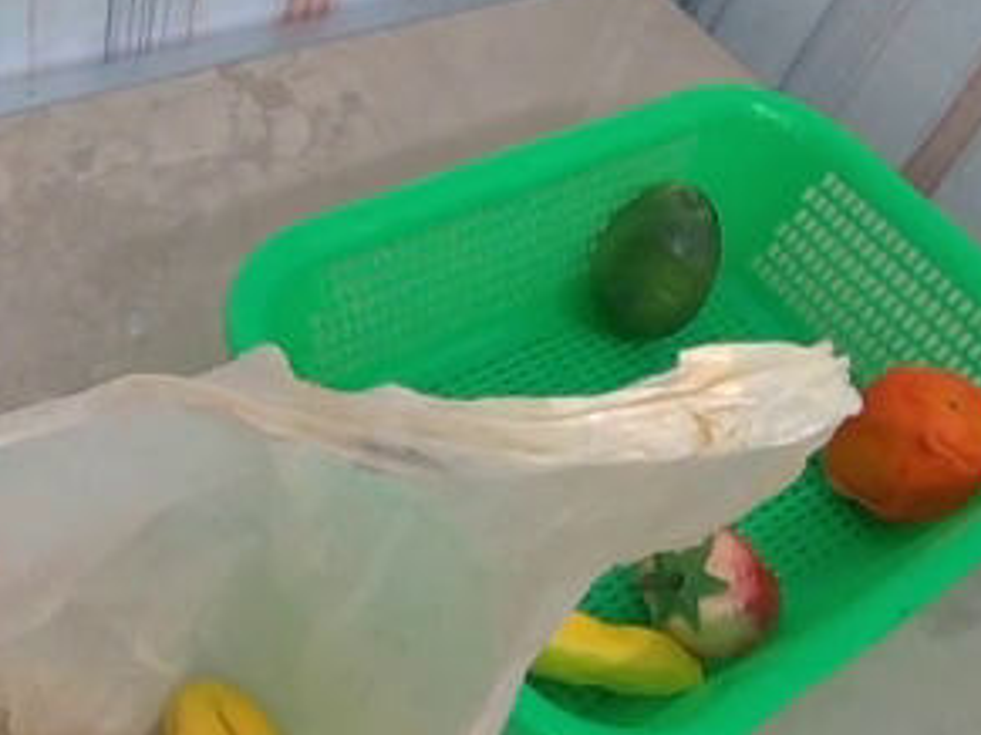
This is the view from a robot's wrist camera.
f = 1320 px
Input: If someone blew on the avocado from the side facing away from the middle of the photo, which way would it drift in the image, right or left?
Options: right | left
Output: left
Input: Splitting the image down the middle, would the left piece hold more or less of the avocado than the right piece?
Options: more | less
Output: less
